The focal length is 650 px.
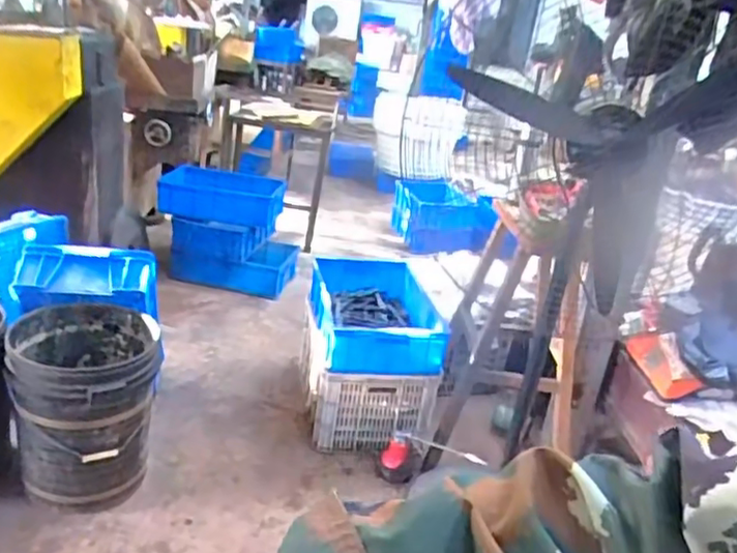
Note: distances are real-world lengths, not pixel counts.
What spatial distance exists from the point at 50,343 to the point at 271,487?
0.76 metres

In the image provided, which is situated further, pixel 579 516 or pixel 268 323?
pixel 268 323

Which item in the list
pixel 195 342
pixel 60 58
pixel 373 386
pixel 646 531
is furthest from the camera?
pixel 195 342

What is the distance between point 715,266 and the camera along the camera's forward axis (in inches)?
88.18

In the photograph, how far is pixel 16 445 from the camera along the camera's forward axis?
1.55 meters

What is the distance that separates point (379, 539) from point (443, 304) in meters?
2.12

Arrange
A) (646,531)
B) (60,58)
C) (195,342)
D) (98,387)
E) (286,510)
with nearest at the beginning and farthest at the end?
(646,531), (98,387), (286,510), (60,58), (195,342)

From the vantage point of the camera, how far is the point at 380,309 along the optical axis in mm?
2387

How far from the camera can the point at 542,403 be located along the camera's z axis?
2018 mm

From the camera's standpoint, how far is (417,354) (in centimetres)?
195.5

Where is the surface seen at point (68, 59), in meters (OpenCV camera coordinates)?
(-1.076, -0.779, 2.249)

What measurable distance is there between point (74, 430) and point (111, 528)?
302 millimetres

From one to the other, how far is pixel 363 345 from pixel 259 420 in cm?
51.2

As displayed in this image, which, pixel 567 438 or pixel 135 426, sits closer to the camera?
pixel 135 426

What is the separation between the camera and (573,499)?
298 mm

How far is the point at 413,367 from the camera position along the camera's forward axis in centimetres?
197.4

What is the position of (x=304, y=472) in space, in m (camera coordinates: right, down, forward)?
(-0.192, 0.589, 1.929)

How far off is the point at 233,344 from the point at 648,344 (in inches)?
62.38

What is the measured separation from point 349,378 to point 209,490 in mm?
510

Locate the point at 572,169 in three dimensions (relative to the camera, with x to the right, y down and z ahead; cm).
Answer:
(41.7, -21.9, 135.8)

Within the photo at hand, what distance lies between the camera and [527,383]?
1888 mm

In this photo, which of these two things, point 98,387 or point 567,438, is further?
point 567,438

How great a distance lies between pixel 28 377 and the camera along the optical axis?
4.844ft
